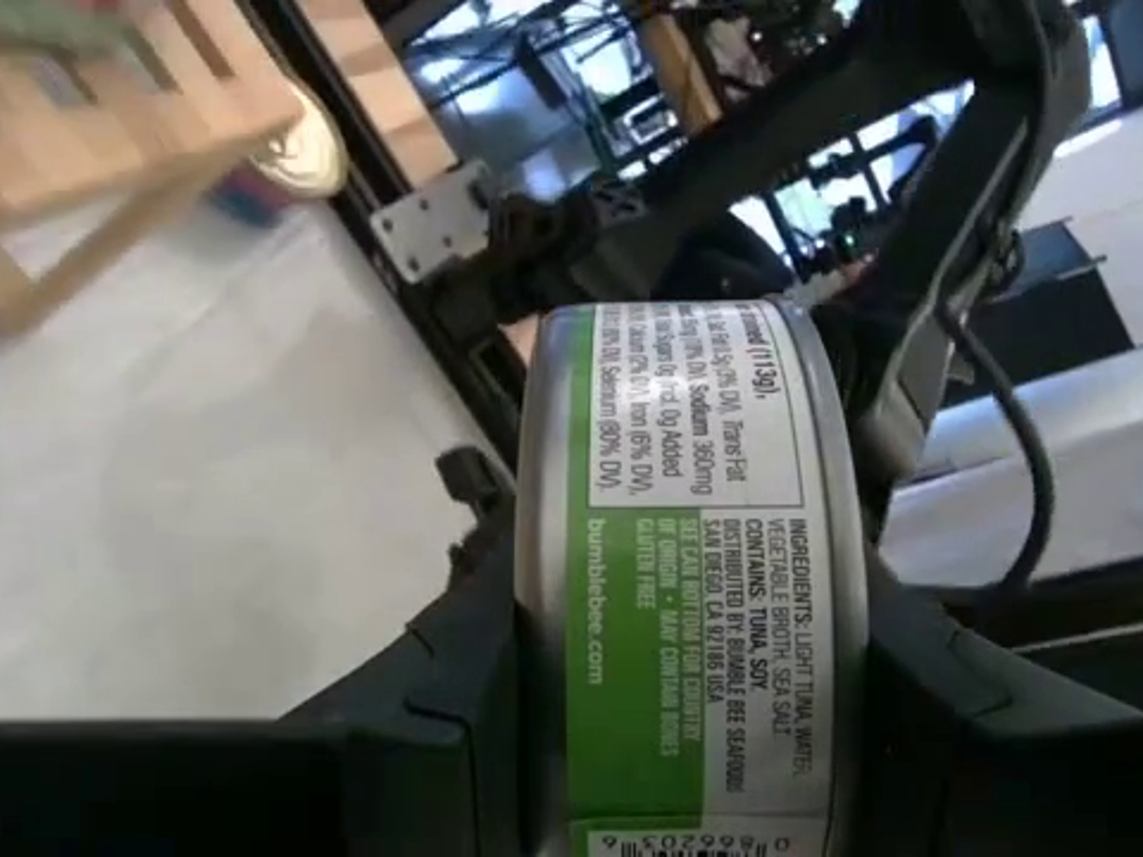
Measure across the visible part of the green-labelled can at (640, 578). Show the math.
Real span ≈ 3.5 cm
Endpoints: (517, 578), (863, 578)
Span in pixels = 863 - 517 = 346 px
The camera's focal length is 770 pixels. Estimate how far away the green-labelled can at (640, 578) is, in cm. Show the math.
Distance = focal length * real span / span in pixels = 770 * 3.5 / 346 = 7.8 cm
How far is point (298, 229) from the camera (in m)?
0.46
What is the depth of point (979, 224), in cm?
34.0
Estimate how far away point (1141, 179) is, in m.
3.63
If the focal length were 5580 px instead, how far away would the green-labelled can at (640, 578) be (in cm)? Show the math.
Distance = focal length * real span / span in pixels = 5580 * 3.5 / 346 = 56.4 cm
